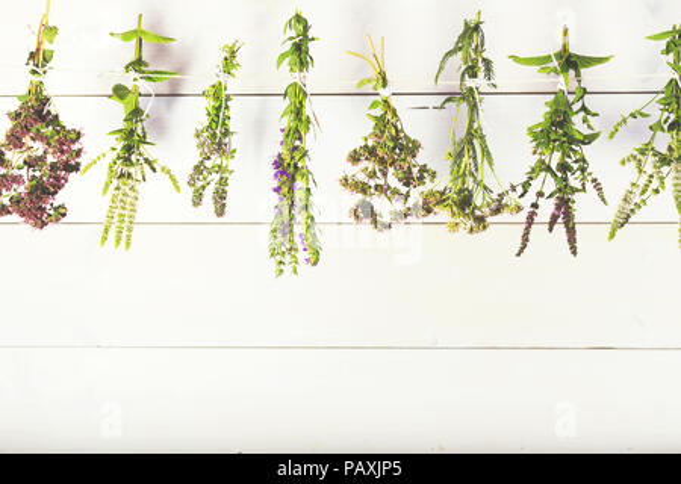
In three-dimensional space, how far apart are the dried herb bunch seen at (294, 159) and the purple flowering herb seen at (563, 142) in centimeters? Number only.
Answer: 29
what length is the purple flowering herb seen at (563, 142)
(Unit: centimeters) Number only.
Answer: 25
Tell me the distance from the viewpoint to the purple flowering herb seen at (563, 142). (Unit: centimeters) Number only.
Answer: 81
